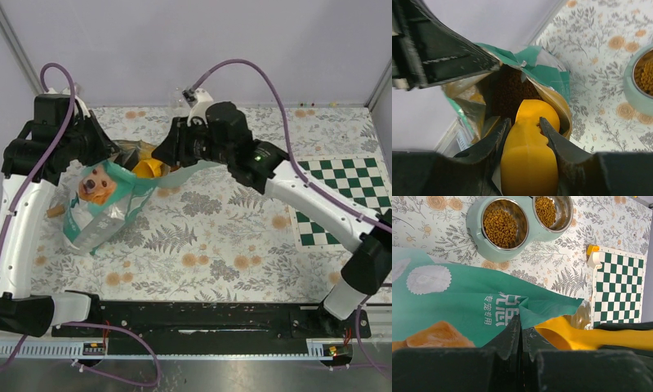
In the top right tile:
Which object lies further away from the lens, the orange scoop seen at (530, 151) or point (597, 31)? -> point (597, 31)
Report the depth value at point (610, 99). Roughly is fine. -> 16 inches
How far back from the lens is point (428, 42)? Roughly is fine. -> 7 inches
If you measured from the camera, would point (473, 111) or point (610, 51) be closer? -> point (473, 111)
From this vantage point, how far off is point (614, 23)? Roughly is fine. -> 18 inches
